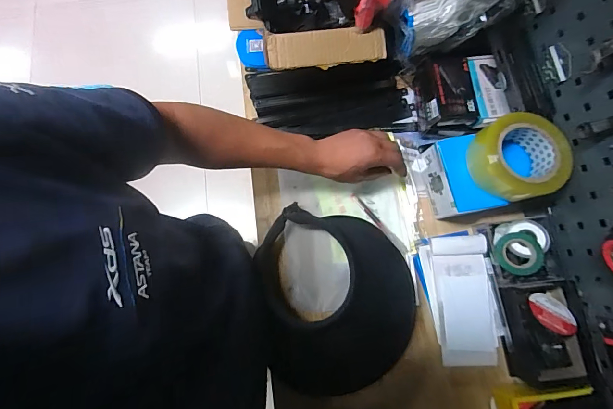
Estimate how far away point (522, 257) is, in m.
0.553
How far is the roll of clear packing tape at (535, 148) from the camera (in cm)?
52.9
